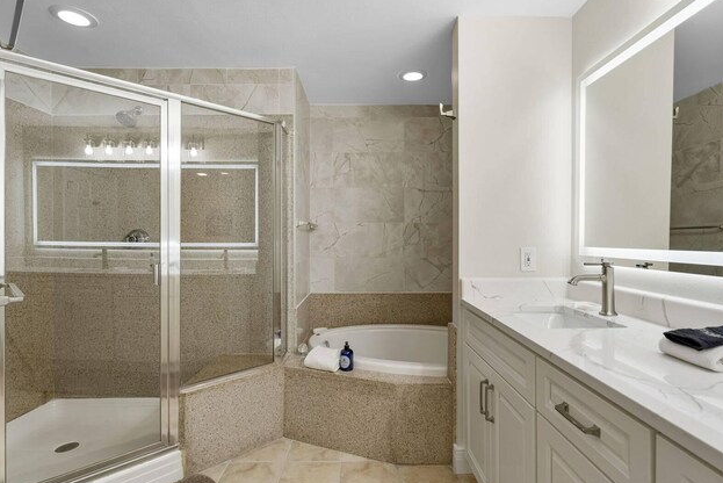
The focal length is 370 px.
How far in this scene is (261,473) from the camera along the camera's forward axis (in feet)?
6.25

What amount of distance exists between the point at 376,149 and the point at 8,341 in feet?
8.22

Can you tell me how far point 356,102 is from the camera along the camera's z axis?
3053mm

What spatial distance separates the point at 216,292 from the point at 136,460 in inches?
34.2

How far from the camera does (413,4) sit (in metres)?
1.76

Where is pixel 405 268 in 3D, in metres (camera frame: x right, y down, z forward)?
(0.37, 0.23, 3.07)

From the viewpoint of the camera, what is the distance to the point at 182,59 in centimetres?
236

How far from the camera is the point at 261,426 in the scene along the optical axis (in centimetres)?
214

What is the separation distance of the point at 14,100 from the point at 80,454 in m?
1.56

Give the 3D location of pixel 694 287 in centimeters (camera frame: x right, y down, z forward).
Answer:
(111, 15, 121)

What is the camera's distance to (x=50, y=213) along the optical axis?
1745mm

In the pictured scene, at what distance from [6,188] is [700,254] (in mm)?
2584

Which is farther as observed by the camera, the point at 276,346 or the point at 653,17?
the point at 276,346

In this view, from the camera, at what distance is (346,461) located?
1989 mm

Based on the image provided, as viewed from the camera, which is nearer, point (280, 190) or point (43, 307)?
point (43, 307)

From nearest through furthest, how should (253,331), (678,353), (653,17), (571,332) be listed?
(678,353)
(571,332)
(653,17)
(253,331)

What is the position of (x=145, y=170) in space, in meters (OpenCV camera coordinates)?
(-1.11, -0.37, 1.88)

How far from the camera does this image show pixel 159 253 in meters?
1.87

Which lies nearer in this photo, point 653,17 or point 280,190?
point 653,17

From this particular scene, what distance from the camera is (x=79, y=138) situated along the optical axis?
6.16 feet

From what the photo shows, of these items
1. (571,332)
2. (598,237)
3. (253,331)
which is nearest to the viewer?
(571,332)

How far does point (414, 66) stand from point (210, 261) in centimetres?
178

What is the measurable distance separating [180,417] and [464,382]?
57.4 inches
